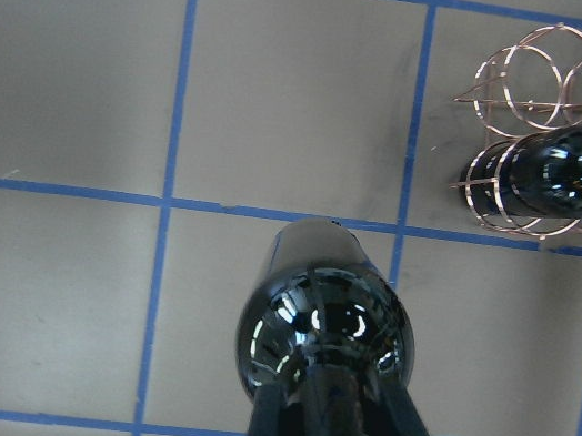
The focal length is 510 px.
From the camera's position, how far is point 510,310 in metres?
0.553

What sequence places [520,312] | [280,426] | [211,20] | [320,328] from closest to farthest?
[280,426] < [320,328] < [211,20] < [520,312]

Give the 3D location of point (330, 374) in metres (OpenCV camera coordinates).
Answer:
(0.012, 0.048, 0.157)

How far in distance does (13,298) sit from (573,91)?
0.624 metres

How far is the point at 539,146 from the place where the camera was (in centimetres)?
39.0

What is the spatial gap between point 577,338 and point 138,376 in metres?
0.476

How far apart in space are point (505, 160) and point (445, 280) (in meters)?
0.166

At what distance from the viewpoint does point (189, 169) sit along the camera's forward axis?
1.729 ft

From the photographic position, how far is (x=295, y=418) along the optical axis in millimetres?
134

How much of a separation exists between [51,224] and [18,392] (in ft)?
0.584

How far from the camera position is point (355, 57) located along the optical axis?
1.740 feet

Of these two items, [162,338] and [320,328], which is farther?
[162,338]

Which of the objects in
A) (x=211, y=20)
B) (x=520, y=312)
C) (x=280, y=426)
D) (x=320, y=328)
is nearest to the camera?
(x=280, y=426)

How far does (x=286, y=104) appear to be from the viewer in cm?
52.9

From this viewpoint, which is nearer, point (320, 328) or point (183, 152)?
point (320, 328)

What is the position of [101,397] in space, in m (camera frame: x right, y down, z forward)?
(-0.197, 0.188, 0.534)

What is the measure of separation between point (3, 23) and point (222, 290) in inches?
13.50

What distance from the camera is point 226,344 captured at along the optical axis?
539 mm

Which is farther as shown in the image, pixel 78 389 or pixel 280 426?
pixel 78 389

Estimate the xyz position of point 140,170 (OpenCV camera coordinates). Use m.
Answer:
(-0.153, -0.049, 0.524)

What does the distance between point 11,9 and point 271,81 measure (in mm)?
265

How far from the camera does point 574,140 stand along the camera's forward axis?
37.4cm

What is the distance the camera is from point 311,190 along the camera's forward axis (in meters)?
0.535
